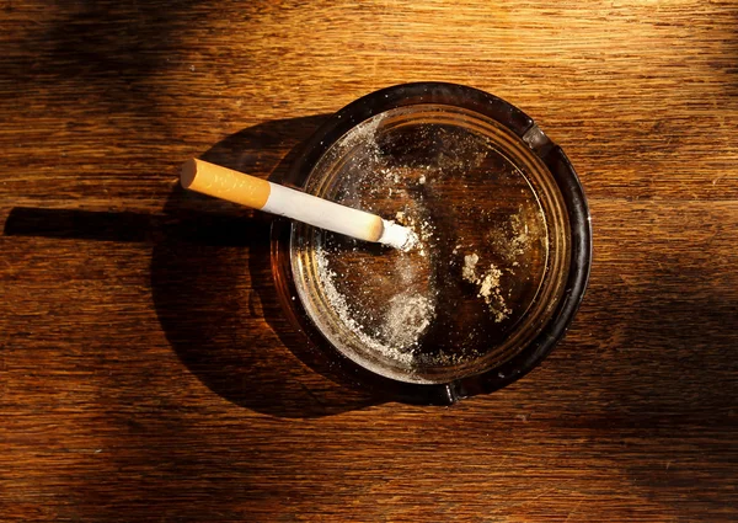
Determine whether the glass ashtray seen at x=459, y=252 is narrower than 6 centimetres. Return a boolean. False
